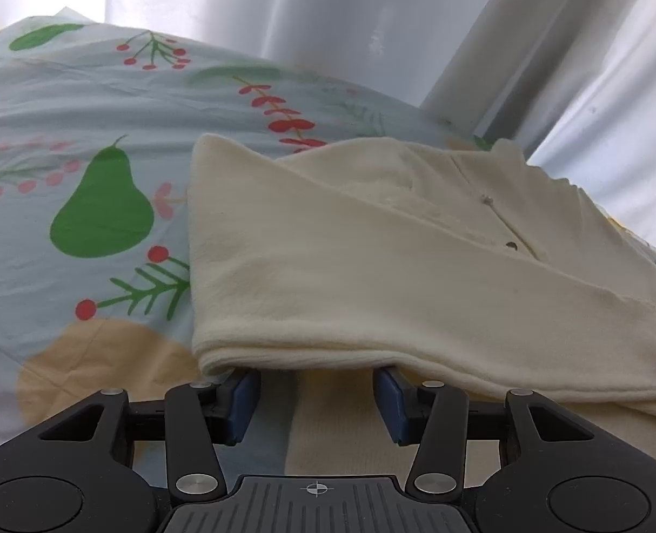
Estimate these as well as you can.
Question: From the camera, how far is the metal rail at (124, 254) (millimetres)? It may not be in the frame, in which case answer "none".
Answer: none

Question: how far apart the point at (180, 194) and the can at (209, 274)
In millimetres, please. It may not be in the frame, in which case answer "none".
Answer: none

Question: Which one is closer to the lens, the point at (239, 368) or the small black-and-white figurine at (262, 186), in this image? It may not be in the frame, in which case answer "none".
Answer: none

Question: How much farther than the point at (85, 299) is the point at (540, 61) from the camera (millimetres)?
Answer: Just about 158 mm.

